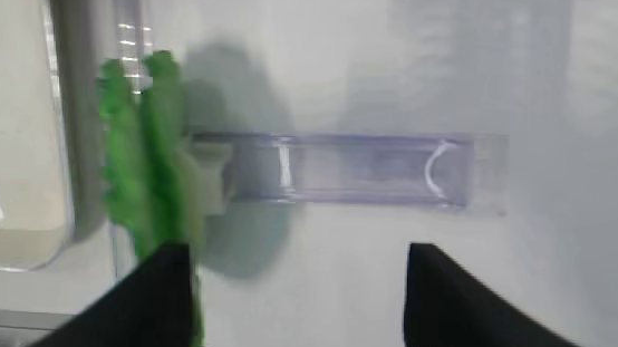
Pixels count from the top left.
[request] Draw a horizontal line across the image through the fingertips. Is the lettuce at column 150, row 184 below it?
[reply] No
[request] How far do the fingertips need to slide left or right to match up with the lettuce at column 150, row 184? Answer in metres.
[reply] Left by 0.049 metres
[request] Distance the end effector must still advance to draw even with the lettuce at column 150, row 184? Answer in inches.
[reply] About 2.5 inches
